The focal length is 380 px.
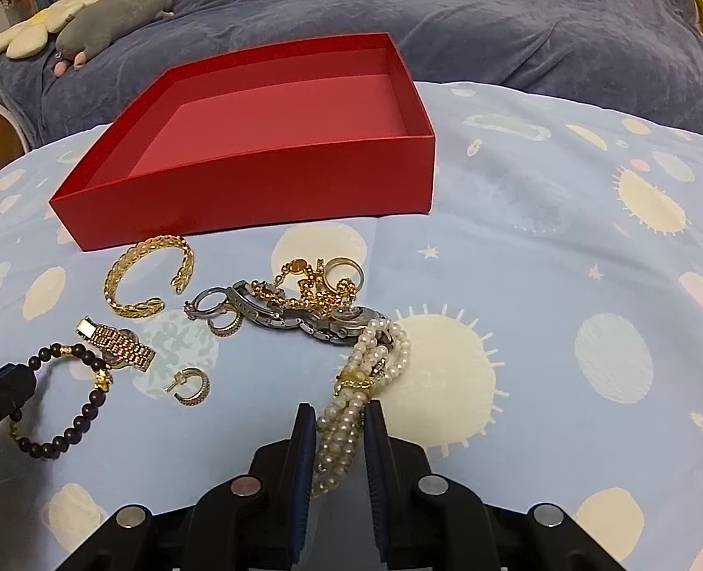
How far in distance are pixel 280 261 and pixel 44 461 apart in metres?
0.169

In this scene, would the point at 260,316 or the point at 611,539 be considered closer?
the point at 611,539

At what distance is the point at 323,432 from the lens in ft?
0.393

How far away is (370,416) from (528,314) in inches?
3.97

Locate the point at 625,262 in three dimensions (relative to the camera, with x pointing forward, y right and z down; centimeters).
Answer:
(17.5, 15.5, -1.6)

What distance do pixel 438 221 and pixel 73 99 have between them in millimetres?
1138

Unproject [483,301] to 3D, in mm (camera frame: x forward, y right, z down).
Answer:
(173, 62, 7)

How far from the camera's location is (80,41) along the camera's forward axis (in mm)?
745

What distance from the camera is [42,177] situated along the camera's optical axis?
0.331m

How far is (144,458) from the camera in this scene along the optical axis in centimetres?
13.4

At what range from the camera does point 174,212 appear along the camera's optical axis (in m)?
0.205

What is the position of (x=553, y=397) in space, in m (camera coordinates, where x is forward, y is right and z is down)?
(0.139, 0.085, 0.045)

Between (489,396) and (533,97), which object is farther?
(533,97)

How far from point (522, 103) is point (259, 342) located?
31.4cm

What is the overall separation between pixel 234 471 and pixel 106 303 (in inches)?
5.28

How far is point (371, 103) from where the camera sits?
0.312 meters

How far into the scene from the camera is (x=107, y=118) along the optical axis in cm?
81.6

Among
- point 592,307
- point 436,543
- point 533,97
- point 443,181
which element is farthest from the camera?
point 533,97

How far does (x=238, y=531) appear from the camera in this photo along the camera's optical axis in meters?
0.061

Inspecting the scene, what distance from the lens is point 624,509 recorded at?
0.102 meters

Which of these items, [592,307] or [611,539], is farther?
[592,307]

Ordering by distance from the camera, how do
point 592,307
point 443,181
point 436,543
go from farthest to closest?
1. point 443,181
2. point 592,307
3. point 436,543

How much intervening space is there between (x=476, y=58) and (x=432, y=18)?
0.403 ft
